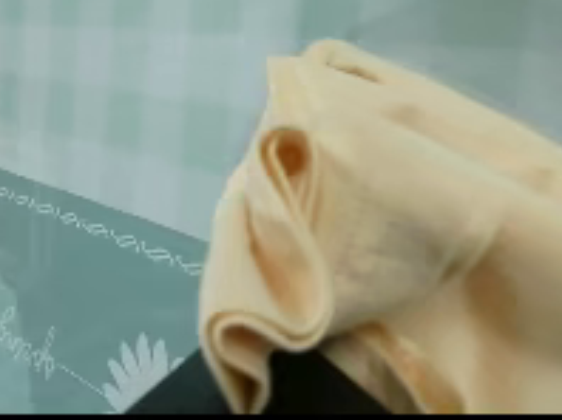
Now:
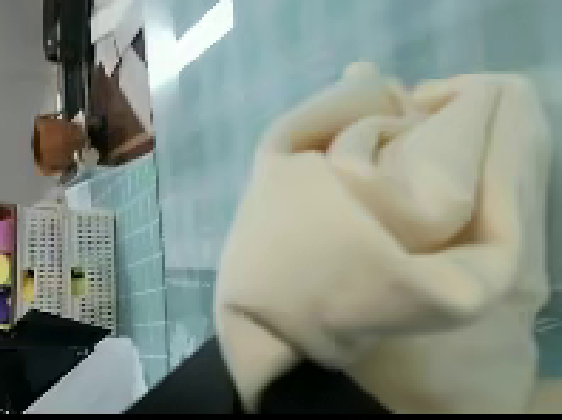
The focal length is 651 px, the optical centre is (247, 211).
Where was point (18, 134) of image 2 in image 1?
out of view
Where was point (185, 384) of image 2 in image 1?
on the gripper
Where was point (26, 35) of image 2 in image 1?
out of view
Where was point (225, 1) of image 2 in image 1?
out of view
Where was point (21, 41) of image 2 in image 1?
out of view
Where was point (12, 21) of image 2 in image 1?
out of view
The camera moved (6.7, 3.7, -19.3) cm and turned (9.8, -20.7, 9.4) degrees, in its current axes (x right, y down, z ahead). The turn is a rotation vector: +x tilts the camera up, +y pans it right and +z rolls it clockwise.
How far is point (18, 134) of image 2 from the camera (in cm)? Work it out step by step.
Same point in image 1: out of view, so can't triangulate
Depth by eye ~ 192.9 cm
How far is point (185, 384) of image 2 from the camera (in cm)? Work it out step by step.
Same point in image 1: it moves with the camera, so can't triangulate
Depth by eye ~ 14.4 cm
